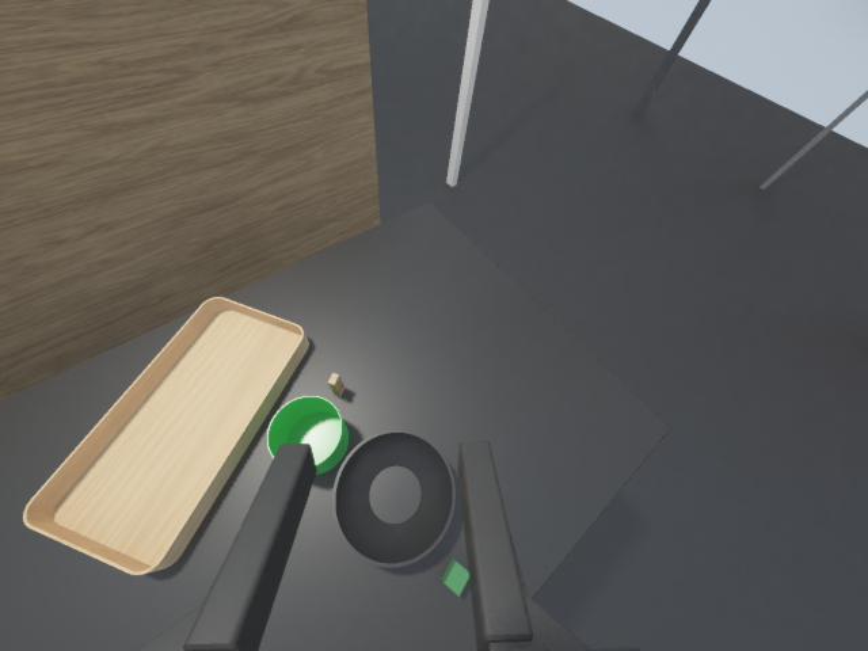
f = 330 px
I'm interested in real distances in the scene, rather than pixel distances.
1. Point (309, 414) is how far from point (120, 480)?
8.7 inches.
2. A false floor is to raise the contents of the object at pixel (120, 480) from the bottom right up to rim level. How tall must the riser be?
1.2 inches.
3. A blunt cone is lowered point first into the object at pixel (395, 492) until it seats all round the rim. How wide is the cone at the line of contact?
5.2 inches.
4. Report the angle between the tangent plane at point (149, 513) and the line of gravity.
90 degrees.
